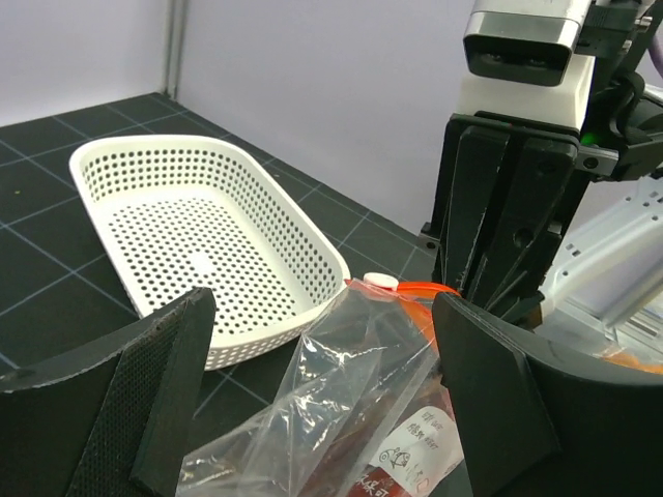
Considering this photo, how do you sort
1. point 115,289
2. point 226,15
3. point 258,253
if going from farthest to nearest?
point 226,15 → point 258,253 → point 115,289

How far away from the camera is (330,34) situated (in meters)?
0.71

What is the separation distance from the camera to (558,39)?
0.15m

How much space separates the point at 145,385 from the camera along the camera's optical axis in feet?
0.30

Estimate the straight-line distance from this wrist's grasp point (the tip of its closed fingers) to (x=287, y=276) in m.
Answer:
0.41

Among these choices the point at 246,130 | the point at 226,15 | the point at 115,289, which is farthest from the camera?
the point at 246,130

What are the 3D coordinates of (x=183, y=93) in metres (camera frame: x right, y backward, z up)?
(-0.329, -0.894, 0.348)

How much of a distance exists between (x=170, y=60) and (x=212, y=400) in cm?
75.0

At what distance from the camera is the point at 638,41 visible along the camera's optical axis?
0.23 metres

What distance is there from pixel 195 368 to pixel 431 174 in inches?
26.95

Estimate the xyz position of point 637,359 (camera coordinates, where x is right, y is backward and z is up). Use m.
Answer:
(0.421, -0.555, -0.151)

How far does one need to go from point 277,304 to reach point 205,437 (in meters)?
0.18

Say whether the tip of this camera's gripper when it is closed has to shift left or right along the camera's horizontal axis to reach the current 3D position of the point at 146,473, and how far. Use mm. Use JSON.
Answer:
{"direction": "left", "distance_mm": 40}

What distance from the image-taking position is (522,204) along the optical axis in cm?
18.6

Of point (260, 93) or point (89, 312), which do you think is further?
point (260, 93)

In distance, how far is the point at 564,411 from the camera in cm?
6.7

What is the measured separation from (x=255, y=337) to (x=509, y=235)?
249 mm

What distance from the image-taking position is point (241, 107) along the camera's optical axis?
0.85 meters

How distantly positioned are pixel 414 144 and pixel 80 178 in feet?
1.74

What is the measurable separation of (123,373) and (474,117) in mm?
180

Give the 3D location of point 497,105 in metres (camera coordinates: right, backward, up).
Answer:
(0.079, -0.193, 0.070)

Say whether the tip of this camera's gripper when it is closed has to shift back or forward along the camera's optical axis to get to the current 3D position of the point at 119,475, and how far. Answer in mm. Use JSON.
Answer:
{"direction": "back", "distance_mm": 68}

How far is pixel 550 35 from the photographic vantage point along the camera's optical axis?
0.15 metres

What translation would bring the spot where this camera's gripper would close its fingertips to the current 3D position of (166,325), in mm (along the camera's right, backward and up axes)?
(-41, 41, -2)

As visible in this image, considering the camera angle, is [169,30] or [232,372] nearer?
[232,372]

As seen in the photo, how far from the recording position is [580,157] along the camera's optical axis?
7.32 inches
